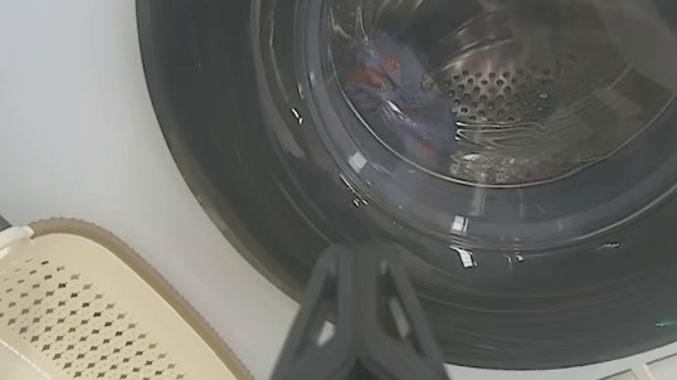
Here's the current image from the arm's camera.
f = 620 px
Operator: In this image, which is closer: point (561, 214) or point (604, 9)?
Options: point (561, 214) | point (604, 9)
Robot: point (604, 9)
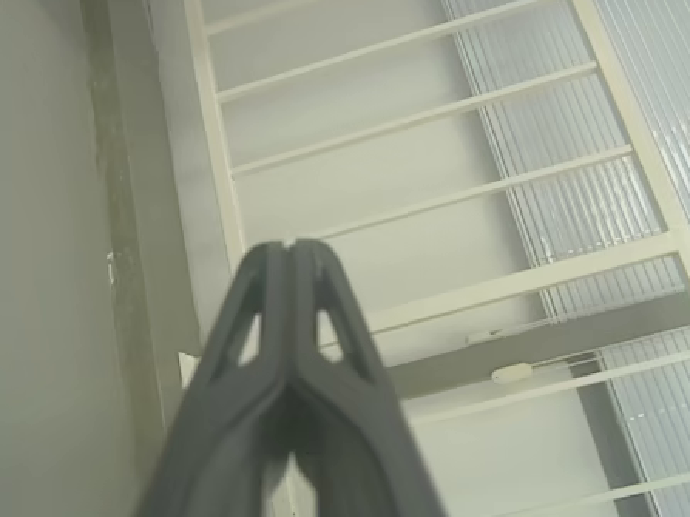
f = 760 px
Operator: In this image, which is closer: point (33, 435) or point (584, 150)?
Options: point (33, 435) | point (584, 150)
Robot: point (33, 435)
